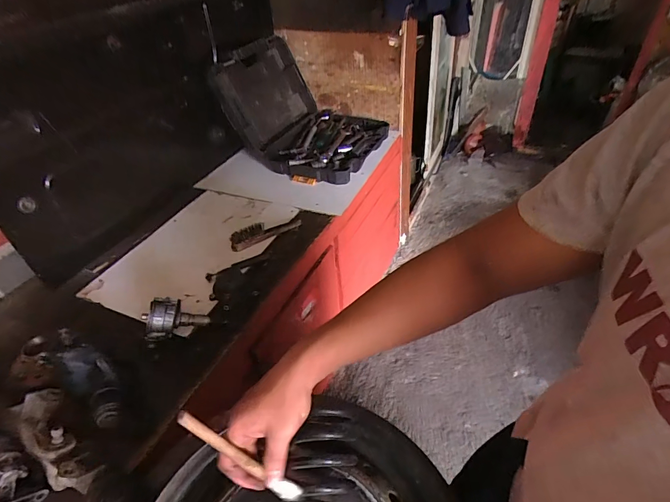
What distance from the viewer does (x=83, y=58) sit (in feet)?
3.184

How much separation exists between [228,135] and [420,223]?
1.203 m

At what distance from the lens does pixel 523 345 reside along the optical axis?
1.480m

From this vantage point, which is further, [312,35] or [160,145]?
[312,35]

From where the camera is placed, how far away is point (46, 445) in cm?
58.8

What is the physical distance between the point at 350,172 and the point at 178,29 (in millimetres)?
644

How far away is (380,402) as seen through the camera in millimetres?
1374

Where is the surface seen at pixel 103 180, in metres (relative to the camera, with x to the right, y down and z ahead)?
(-0.646, -0.197, 1.075)

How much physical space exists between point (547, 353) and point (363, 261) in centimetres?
82.1

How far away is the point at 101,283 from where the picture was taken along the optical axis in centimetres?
97.7

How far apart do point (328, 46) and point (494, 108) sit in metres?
1.487

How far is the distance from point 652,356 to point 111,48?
4.044ft

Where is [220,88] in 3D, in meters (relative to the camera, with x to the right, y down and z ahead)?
(-0.374, -0.532, 1.255)

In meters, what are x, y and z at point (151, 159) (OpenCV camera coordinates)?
(-0.573, -0.287, 1.199)

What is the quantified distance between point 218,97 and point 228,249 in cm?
54.6

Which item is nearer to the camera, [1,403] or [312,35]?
[1,403]

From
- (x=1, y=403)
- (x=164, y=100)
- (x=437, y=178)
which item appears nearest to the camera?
(x=1, y=403)

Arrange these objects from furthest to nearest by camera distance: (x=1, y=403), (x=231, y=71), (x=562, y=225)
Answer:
1. (x=231, y=71)
2. (x=1, y=403)
3. (x=562, y=225)

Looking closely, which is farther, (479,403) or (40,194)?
(479,403)

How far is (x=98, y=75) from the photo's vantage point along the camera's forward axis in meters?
1.025

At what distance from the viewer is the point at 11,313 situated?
91.9 centimetres

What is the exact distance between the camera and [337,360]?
0.393 m

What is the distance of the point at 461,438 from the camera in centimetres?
127.1
